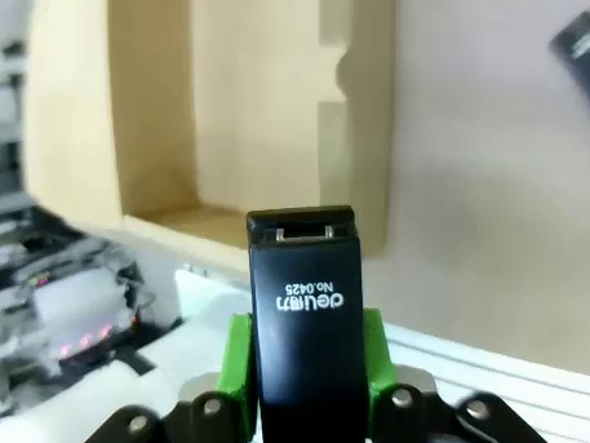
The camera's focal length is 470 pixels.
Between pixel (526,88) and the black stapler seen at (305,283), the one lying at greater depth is pixel (526,88).
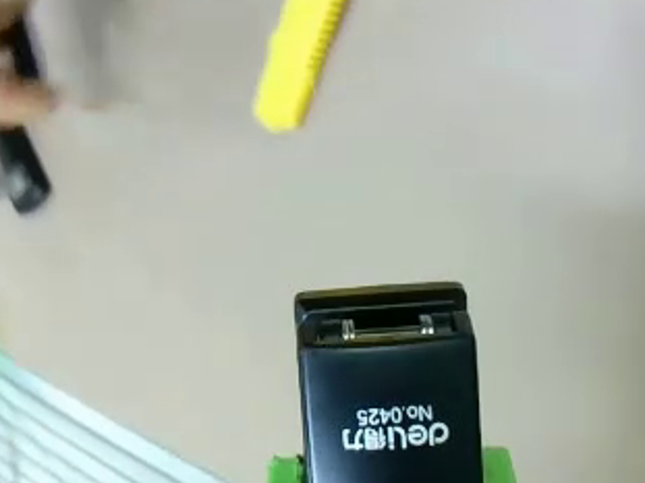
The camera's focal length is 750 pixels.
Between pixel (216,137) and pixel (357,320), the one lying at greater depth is pixel (216,137).
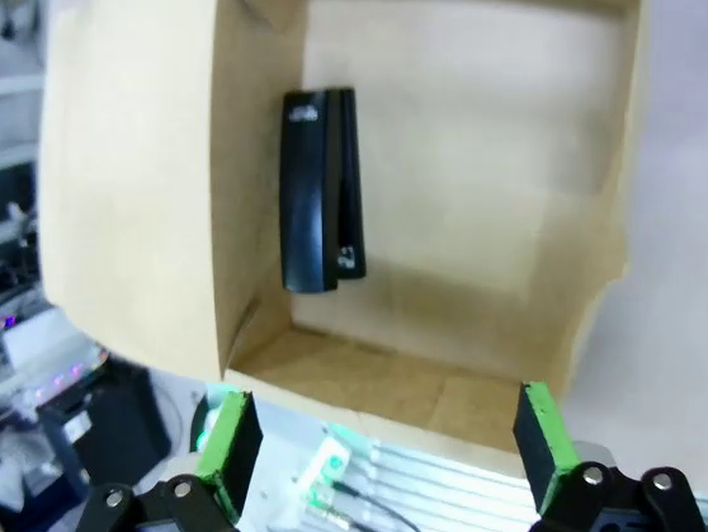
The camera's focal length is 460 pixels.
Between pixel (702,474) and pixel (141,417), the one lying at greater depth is pixel (141,417).
